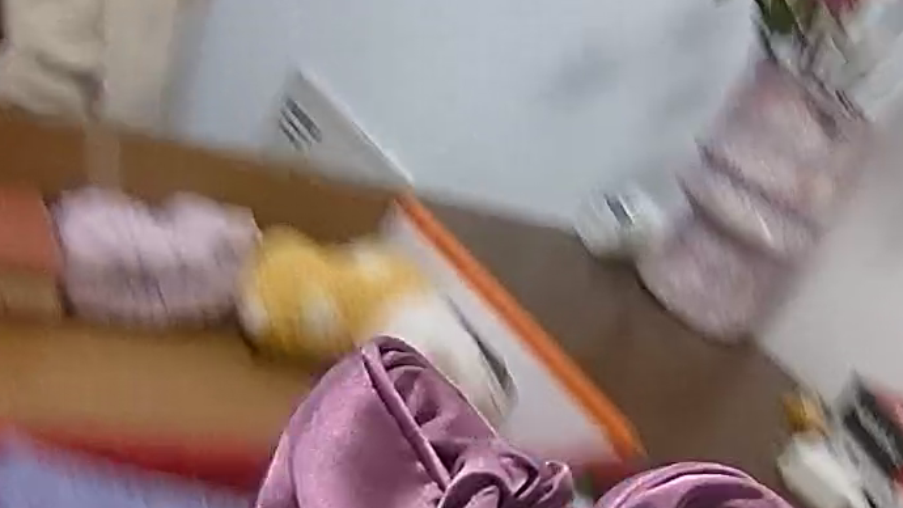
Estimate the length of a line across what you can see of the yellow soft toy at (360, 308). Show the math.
True span: about 11.8 cm
Opposite edges: (247, 273), (487, 348)
Span in the image = sqrt((487 - 247)^2 + (348 - 273)^2) = 251 px
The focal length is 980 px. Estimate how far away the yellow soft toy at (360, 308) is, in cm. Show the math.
Depth = focal length * true span / span in the image = 980 * 11.8 / 251 = 46.1 cm
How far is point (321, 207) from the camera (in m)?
0.512
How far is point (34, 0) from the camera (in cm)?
93.8
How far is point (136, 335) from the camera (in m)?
0.414
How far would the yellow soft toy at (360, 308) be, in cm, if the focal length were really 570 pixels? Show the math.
Depth = focal length * true span / span in the image = 570 * 11.8 / 251 = 26.8 cm
